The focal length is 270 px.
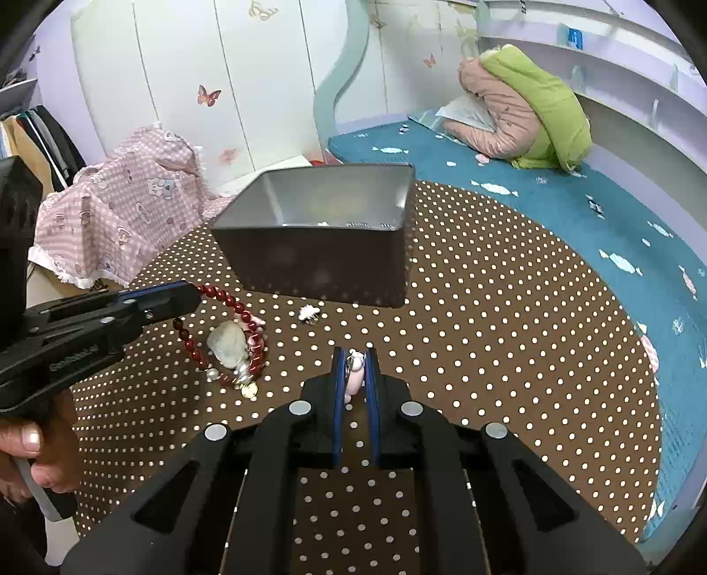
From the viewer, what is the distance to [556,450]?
0.338 feet

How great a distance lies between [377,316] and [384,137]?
4.220 feet

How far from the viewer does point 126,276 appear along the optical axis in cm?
60.2

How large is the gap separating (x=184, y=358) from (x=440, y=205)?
0.29m

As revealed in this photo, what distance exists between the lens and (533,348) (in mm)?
151

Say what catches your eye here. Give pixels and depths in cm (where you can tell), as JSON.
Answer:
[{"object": "brown white-dotted cloth", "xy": [507, 332], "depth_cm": 16.3}, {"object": "small pink charm", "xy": [355, 375], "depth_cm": 12.7}, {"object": "pink checked cloth", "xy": [119, 208]}, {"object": "bracelet", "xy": [230, 302]}, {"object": "box", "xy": [317, 265], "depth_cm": 17.9}, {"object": "small white earring", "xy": [307, 312], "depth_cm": 19.4}]

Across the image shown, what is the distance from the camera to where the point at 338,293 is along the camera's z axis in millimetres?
197

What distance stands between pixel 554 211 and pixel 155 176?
1388mm

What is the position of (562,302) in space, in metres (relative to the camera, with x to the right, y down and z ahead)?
(0.167, 0.011, 0.170)

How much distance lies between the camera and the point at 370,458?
0.13 m

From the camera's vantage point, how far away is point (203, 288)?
0.507ft

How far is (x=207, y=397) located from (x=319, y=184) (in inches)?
7.83

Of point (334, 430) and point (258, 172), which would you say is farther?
point (258, 172)

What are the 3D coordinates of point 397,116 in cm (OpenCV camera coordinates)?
(25.4, -98.5, 133.2)

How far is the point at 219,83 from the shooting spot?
902 mm

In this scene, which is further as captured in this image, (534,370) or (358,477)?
(534,370)

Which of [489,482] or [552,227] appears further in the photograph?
[552,227]

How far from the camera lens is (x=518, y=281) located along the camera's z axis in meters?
0.19
